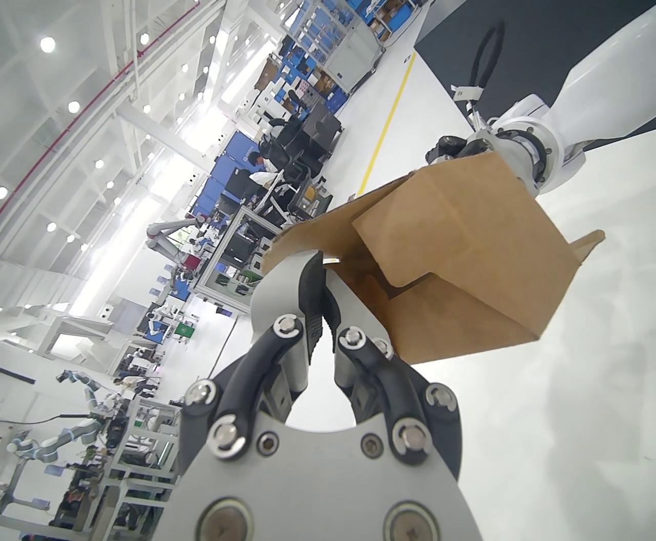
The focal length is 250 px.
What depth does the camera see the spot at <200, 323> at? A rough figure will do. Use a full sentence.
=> Looking through the camera, the spot at <200, 323> is about 643 centimeters away.
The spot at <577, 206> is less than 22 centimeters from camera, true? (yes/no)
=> No
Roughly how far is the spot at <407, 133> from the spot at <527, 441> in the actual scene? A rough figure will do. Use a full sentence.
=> The direct distance between the spot at <407, 133> and the spot at <527, 441> works out to 277 centimeters.
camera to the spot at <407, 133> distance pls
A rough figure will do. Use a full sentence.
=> The camera is separated from the spot at <407, 133> by 245 centimeters.
